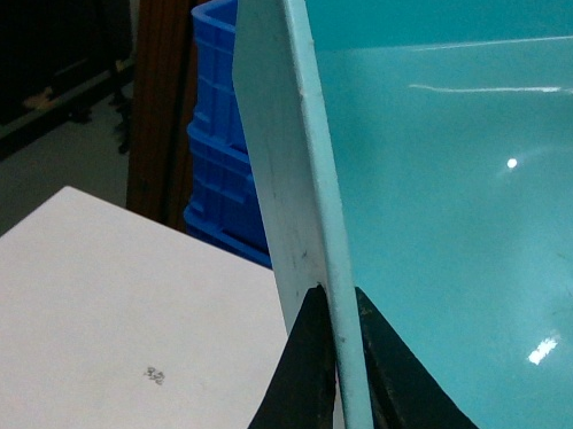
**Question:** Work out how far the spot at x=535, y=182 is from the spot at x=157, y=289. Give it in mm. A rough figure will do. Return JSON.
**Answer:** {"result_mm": 416}

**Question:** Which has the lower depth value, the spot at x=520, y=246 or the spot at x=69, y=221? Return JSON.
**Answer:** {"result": "spot at x=520, y=246"}

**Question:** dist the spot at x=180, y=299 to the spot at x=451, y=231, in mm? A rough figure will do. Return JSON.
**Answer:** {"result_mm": 387}

